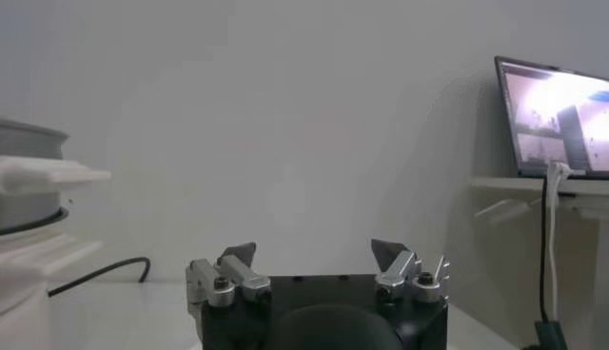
How far away does the spot at pixel 561,189 sit from the point where this was shot? Report lengths in centimeters.
47.0 cm

How far away does the spot at pixel 80,318 sit from the point where this was shot? Report lengths in centimeters.
38.7 cm

How far away does the spot at pixel 343,75 sit from the point where this was shot? Report lengths in centimeters.
62.0 cm

How far away does the spot at pixel 343,198 sit from the point where this was shot? Report lengths in centimeters.
62.9 cm

How far away does the spot at pixel 289,203 sit from the point where this was shot? Report lengths in centimeters.
59.5 cm

How far away does the spot at pixel 368,179 sit from the point where this was shot? Report lengths in centimeters.
64.4 cm

